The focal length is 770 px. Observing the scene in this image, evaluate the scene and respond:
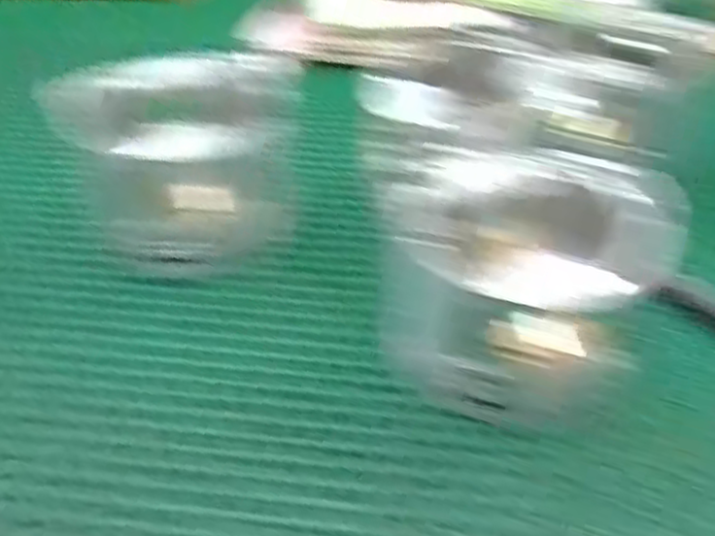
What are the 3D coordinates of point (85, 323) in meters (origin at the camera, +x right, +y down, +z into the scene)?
(-0.151, 0.031, 0.425)

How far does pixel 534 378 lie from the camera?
0.38 metres

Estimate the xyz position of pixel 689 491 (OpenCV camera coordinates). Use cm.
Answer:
(14.8, 10.0, 34.1)

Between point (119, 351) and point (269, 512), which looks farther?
point (119, 351)

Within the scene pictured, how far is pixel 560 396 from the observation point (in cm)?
37.1

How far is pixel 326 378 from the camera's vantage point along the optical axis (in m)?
0.40

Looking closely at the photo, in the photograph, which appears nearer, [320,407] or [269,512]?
[269,512]

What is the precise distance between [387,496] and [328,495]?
0.087ft

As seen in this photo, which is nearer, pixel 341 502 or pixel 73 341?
pixel 341 502

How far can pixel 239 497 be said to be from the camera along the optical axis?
0.34m

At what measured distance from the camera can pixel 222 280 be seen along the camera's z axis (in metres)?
0.44

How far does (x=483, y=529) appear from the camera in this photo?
1.099ft

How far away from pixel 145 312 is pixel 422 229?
16.4 cm

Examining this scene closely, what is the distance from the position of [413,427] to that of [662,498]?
115mm

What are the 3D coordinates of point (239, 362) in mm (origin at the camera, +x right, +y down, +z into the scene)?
(-63, 50, 407)

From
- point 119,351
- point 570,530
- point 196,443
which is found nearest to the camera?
point 570,530

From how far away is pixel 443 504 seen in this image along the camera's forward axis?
34.4 cm

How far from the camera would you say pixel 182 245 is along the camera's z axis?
1.421 feet

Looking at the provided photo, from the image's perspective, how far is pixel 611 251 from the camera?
13.43 inches

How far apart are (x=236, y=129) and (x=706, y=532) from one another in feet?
1.02

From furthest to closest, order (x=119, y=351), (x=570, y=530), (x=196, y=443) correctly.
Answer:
1. (x=119, y=351)
2. (x=196, y=443)
3. (x=570, y=530)

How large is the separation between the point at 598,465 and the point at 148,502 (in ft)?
0.67
